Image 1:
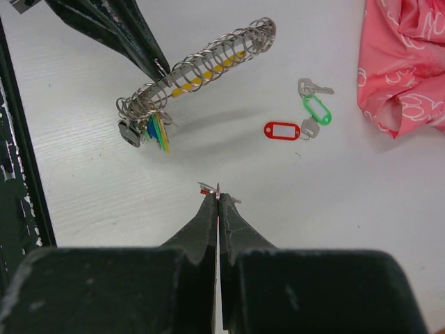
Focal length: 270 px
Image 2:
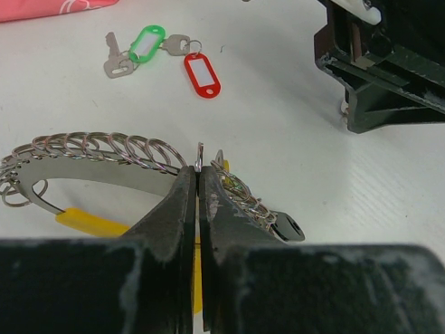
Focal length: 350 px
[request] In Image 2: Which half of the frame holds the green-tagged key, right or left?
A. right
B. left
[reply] B
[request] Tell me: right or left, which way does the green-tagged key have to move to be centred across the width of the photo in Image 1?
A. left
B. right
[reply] A
